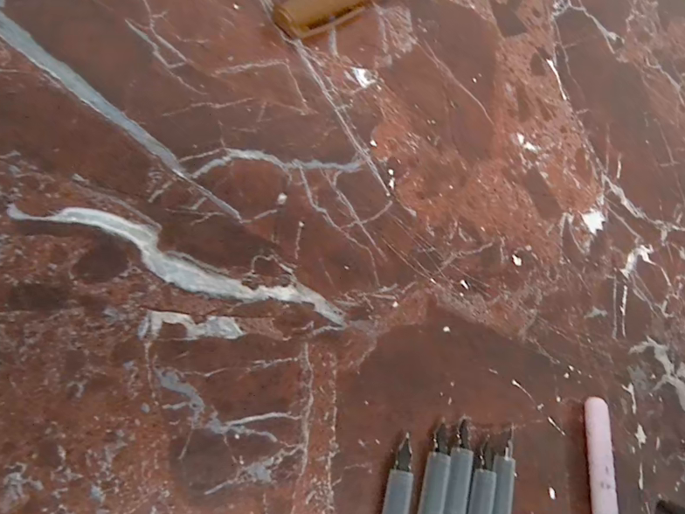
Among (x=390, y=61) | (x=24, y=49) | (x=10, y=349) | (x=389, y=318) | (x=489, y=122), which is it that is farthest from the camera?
(x=489, y=122)

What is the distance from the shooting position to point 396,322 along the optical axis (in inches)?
10.66

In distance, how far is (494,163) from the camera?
0.326 m

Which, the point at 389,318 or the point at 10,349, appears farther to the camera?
the point at 389,318

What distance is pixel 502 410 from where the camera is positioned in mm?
288

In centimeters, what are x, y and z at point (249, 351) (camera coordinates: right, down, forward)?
(-3.4, 3.4, 23.6)

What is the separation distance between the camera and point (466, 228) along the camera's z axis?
12.00 inches

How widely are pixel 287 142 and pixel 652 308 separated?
0.262 meters

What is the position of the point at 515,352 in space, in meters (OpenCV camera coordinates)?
(0.093, 0.047, 0.302)

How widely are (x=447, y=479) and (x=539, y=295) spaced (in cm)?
11.6

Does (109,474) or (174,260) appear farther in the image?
(174,260)

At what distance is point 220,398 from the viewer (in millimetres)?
227

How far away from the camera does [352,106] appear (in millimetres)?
287

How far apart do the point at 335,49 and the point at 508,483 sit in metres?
0.211

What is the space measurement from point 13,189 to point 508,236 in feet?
0.747

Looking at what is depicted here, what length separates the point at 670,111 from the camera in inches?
17.09

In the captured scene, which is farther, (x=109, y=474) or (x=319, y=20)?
(x=319, y=20)

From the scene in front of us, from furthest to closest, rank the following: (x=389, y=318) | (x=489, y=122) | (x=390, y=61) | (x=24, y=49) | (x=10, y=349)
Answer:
(x=489, y=122) > (x=390, y=61) > (x=389, y=318) > (x=24, y=49) > (x=10, y=349)

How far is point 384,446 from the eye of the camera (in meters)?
0.253

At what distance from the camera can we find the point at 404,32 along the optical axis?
0.315 metres

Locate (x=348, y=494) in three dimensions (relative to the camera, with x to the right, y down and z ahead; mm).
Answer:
(4, 90, 241)

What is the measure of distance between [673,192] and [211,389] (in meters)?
0.358

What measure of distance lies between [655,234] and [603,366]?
0.373 feet
